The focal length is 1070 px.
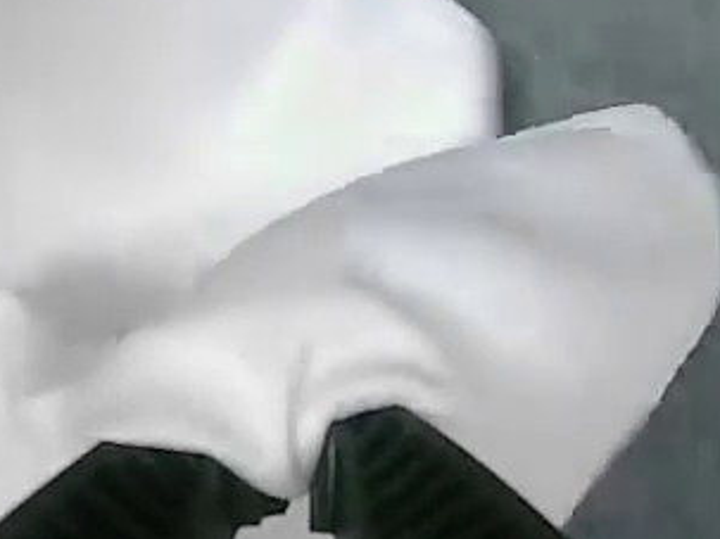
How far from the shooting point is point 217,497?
11.2 cm

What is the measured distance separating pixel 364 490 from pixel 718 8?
0.521 feet

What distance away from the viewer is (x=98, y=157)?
20.4 centimetres

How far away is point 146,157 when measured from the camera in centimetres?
20.3

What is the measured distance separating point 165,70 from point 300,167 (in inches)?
1.30

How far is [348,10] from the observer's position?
0.21 meters

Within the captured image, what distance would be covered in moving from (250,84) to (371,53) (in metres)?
0.02

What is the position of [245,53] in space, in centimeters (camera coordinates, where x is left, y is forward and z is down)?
(2.2, 20.7, -4.2)

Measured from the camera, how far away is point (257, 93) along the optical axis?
8.12 inches

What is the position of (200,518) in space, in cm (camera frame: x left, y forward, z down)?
(1.6, 10.6, 2.4)

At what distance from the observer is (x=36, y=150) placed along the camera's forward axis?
20.6 cm

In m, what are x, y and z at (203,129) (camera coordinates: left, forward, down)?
(0.030, 0.205, -0.027)

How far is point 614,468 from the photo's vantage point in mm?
253

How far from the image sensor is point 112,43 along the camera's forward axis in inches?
7.99

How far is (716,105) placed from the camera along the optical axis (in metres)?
0.23

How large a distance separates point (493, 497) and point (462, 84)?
4.68 inches
